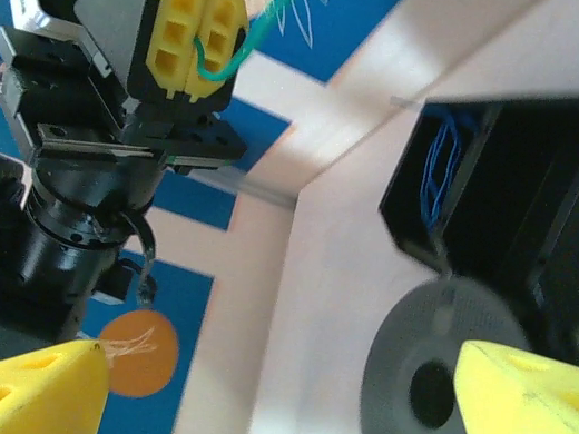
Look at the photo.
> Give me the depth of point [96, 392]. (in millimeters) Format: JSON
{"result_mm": 89}
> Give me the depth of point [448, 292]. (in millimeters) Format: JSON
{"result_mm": 390}
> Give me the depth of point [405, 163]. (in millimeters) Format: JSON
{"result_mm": 510}
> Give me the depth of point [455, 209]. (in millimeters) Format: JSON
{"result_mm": 401}
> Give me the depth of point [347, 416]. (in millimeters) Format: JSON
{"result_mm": 572}
